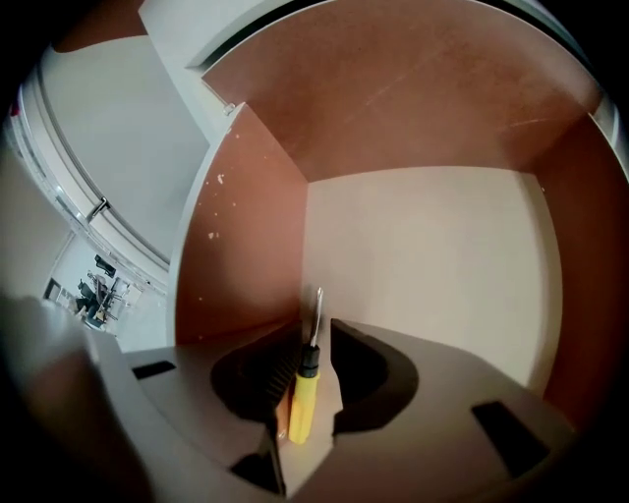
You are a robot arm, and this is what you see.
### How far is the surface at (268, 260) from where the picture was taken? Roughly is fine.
Seen from the camera, the surface at (268, 260) lies at a depth of 4 inches.

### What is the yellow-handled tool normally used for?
Turning screws

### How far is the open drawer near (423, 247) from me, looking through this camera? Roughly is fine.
The distance between the lens and the open drawer near (423, 247) is 4 inches.

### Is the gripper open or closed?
The gripper is open, with a gap showing between its jaws.

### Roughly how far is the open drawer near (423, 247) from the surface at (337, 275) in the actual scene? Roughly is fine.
The vector from the open drawer near (423, 247) to the surface at (337, 275) has a length of 3 inches.

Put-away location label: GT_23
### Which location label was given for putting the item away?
The location label given is GT_23.

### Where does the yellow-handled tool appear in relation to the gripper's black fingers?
It appears between the two black fingers.

